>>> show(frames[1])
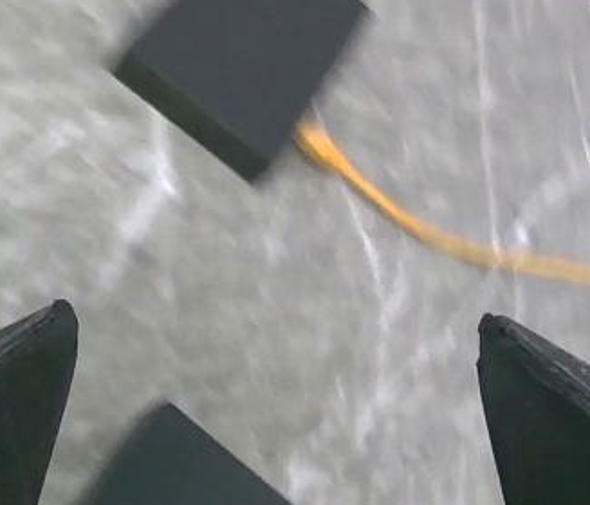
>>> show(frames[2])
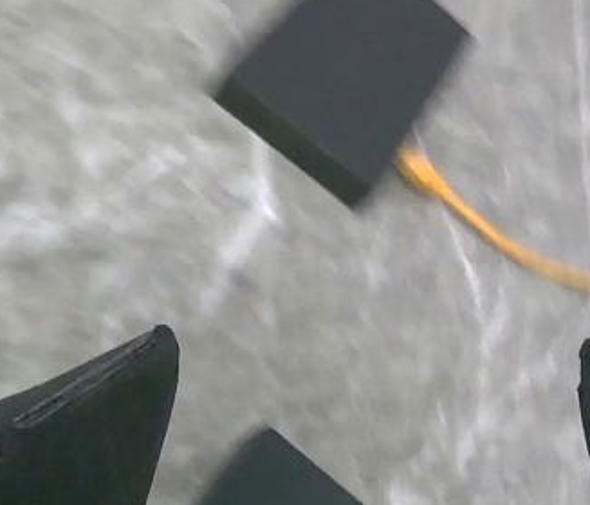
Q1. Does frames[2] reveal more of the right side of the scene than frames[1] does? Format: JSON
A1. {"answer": "no"}

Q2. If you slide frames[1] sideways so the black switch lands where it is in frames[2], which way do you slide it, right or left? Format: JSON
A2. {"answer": "right"}

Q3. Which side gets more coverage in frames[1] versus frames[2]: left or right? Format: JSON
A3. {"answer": "right"}

